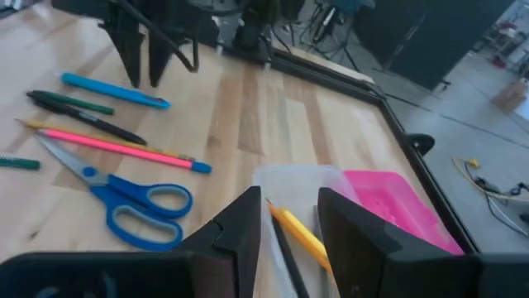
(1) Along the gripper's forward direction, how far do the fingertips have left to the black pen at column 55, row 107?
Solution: 8.2 inches.
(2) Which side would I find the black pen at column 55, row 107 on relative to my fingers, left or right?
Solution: Left for the black pen at column 55, row 107.
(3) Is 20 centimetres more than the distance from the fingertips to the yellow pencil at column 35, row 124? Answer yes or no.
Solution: No
